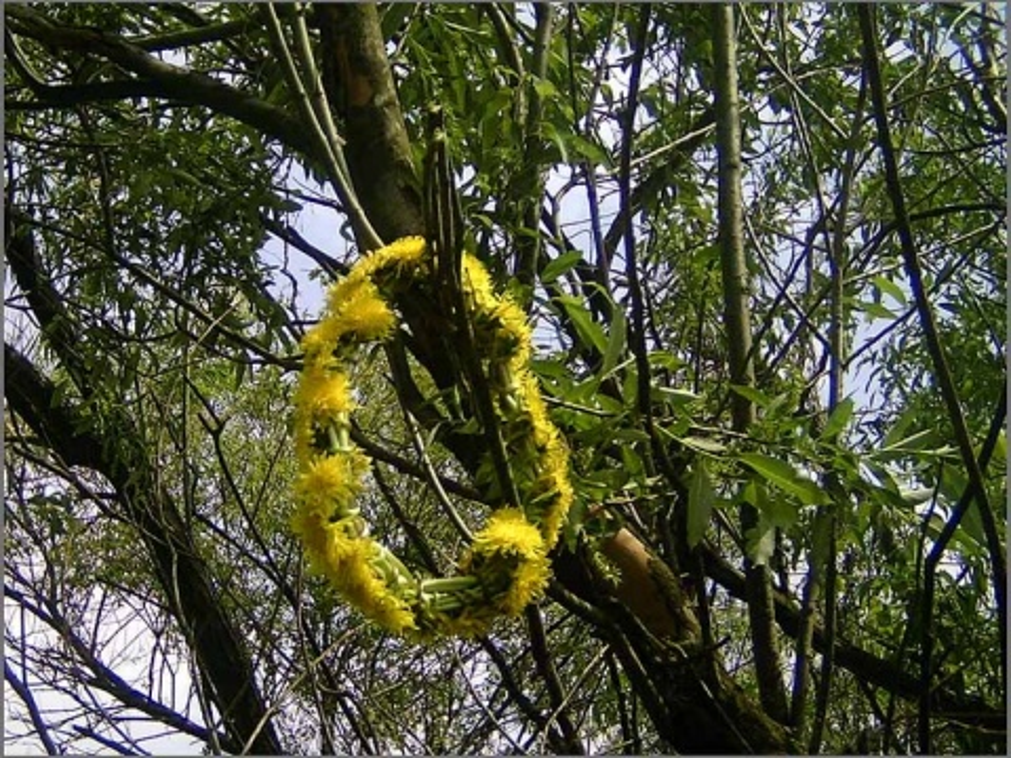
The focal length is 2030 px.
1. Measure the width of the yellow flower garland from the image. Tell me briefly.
It's about 15.4 centimetres across.
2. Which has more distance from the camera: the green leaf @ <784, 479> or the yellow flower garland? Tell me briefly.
The green leaf is further away.
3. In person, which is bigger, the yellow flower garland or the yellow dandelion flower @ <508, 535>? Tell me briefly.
It's the yellow flower garland.
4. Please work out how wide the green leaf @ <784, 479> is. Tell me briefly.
roughly 1.6 centimetres
